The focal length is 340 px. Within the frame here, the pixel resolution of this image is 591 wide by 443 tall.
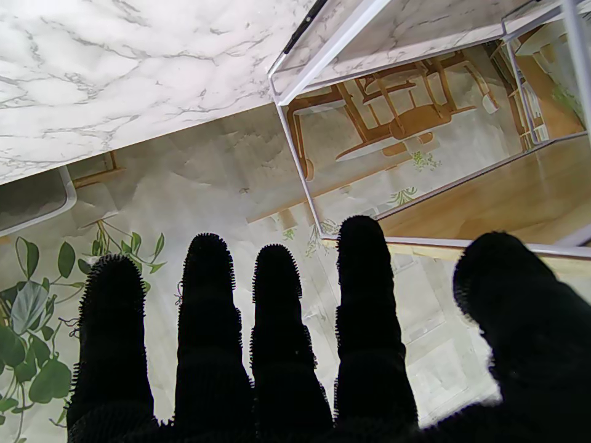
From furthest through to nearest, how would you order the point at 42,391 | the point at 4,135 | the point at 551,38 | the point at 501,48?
the point at 551,38 > the point at 501,48 > the point at 42,391 > the point at 4,135

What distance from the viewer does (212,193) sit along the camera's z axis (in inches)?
25.38

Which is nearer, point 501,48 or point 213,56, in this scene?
point 213,56

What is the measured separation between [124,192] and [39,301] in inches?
9.09

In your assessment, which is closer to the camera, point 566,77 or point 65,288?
point 65,288

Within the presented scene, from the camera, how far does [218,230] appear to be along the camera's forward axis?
2.094 ft

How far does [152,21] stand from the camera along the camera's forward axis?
0.185 m

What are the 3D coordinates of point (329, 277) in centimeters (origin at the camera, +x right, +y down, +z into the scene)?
(6.7, 11.4, 68.6)

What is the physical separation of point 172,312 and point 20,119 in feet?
1.420

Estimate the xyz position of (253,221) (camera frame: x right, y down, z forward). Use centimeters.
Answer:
(-8.3, 0.0, 65.8)

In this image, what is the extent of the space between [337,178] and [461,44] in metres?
0.315

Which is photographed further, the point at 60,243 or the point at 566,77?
the point at 566,77

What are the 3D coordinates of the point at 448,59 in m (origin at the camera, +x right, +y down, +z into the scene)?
(0.383, -0.406, 0.856)

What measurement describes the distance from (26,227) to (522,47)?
4.259ft

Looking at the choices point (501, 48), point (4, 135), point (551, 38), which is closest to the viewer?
point (4, 135)

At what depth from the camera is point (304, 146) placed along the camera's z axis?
0.702 metres

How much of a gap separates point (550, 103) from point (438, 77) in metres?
0.394

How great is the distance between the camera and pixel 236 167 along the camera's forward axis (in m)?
0.664

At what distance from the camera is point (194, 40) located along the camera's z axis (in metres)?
0.221

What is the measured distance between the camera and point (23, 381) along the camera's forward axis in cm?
53.4

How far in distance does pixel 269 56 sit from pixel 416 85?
0.627 m

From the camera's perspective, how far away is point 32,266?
0.557m

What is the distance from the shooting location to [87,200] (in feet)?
1.933
